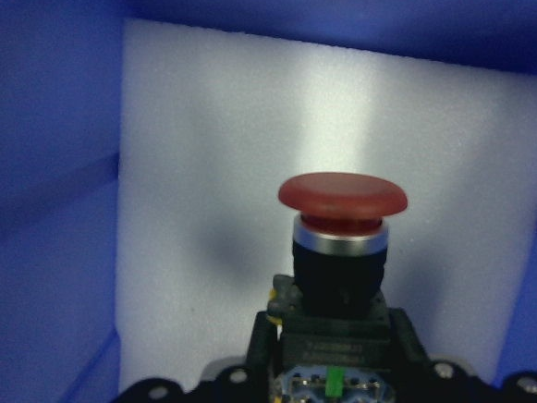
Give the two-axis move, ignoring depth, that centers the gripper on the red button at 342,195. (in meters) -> 0.002 right, then 0.056 up
